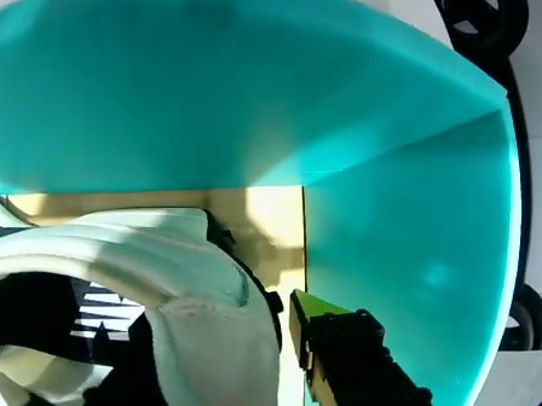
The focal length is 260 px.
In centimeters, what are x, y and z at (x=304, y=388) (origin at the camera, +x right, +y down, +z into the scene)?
(2.9, 15.8, 17.5)

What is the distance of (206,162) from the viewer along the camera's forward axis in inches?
3.69

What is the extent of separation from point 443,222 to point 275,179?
92 mm

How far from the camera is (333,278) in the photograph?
138 millimetres

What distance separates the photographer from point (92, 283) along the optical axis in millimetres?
91

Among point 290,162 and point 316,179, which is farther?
point 316,179

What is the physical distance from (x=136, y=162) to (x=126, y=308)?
66 mm

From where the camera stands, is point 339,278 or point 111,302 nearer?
point 111,302

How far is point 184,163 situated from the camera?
91mm

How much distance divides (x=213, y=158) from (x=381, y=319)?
99 mm

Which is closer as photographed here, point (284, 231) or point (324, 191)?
point (324, 191)

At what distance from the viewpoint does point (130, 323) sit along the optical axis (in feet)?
0.310

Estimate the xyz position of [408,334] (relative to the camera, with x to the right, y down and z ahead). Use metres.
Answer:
(0.055, 0.053, 0.083)

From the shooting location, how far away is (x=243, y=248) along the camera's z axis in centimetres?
16.1

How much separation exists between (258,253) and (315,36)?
0.480ft

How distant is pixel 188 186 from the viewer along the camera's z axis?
0.139 m

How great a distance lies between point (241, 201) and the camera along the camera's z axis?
16.1 cm

